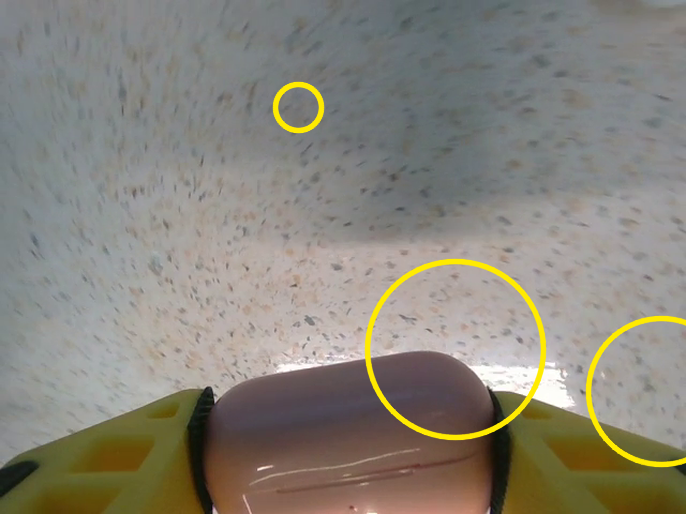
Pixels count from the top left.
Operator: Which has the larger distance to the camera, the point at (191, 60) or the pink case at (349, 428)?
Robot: the point at (191, 60)
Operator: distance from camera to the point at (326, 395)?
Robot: ~8.0 centimeters
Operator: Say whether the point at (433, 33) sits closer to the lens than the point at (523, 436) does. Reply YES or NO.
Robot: NO
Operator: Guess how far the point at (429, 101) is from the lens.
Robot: ~14.2 centimeters
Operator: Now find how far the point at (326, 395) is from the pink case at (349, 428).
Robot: ~0.7 centimeters
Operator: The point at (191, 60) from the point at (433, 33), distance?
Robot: ~8.9 centimeters
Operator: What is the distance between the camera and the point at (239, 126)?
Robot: ~15.9 centimeters
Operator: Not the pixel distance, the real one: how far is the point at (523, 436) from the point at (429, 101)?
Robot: ~11.1 centimeters
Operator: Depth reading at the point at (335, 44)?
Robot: ~14.4 centimeters
